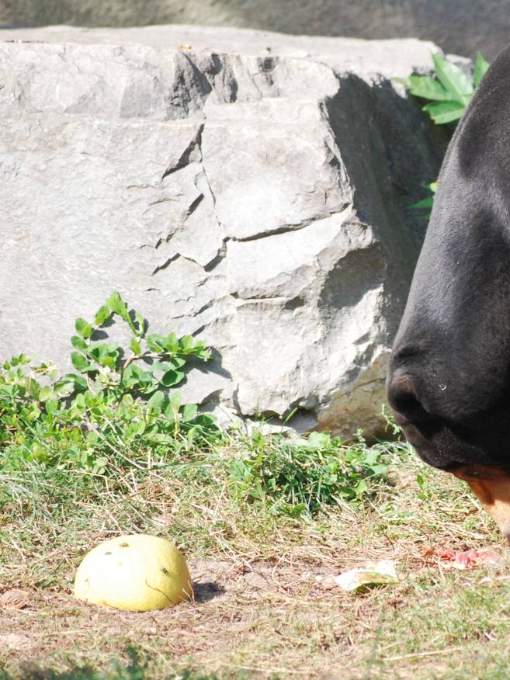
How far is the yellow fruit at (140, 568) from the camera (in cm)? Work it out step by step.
Edge pixels: (73, 584), (192, 584)
Real size ≈ 14.5 cm
Size in pixels = 192 - 73 = 119 px
Focal length ≈ 10020 px
Distance from the camera = focal length * real size / size in pixels = 10020 * 14.5 / 119 = 1220.9 cm
